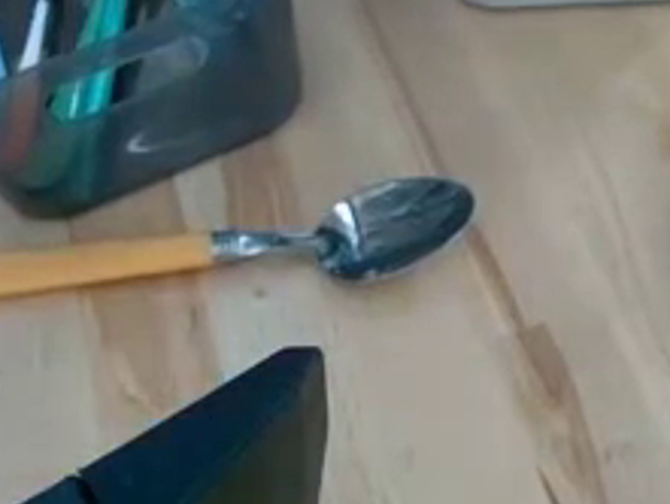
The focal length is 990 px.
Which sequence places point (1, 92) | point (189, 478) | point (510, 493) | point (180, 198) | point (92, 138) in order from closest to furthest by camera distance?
point (189, 478) → point (510, 493) → point (1, 92) → point (92, 138) → point (180, 198)

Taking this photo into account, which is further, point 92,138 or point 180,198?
point 180,198

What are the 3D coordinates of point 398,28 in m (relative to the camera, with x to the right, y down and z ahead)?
(0.029, -0.097, 0.430)

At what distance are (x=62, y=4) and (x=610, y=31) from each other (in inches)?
9.48

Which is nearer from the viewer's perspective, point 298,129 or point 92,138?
point 92,138

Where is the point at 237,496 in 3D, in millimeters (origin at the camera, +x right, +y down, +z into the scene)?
(-7, 20, 83)

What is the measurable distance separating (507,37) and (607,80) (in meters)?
0.049

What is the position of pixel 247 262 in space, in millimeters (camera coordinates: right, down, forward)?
(-30, 4, 376)

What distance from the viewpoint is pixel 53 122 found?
1.172ft

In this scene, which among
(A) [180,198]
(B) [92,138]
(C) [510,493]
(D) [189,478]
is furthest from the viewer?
(A) [180,198]

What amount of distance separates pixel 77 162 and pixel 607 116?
0.202 meters

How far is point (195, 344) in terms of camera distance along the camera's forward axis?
0.360 metres

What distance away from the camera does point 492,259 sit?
1.180 feet

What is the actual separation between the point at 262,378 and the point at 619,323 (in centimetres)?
25.9

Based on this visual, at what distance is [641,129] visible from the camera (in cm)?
38.1

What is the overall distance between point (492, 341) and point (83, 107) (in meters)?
0.162

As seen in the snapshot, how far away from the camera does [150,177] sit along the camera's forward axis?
0.399 meters

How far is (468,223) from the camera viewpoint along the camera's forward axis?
35.9 cm

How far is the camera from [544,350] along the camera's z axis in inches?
13.24

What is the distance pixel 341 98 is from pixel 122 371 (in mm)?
139

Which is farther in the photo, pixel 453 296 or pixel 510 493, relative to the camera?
pixel 453 296

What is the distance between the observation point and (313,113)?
411mm

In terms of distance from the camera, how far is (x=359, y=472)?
0.324 m
